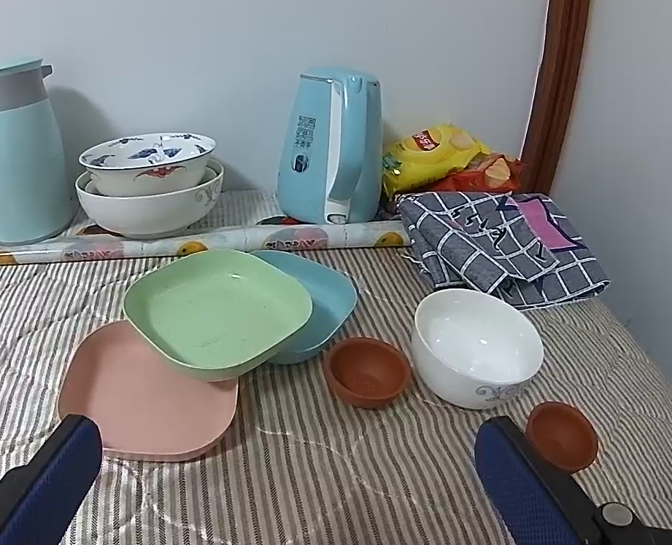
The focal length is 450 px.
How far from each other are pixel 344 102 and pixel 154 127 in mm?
304

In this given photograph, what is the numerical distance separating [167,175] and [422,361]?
1.133 ft

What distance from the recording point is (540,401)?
0.394 m

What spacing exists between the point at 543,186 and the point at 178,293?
721 millimetres

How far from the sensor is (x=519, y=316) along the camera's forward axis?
40.2 centimetres

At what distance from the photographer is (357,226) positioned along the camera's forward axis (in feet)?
1.856

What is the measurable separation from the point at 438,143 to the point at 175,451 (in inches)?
22.34

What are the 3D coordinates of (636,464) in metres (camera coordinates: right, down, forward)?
(0.295, 0.177, 0.331)

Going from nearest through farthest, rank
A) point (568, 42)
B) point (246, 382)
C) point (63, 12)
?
point (246, 382), point (63, 12), point (568, 42)

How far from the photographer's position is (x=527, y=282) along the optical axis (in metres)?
0.540

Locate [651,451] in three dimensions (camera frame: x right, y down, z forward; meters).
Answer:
(0.325, 0.173, 0.344)

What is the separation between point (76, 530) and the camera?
0.228 m

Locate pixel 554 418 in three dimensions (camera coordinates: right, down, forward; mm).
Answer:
(194, 124, 346)

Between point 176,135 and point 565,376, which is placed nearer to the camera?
point 565,376

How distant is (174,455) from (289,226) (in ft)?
1.111

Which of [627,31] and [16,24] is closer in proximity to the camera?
[16,24]

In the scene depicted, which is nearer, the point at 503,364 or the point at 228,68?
the point at 503,364

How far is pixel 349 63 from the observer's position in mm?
642

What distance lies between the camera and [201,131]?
0.631m

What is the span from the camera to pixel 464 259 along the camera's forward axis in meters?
0.490

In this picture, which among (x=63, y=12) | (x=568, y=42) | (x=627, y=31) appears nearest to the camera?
(x=63, y=12)

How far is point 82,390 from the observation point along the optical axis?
0.316 metres

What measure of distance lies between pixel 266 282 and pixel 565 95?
668mm
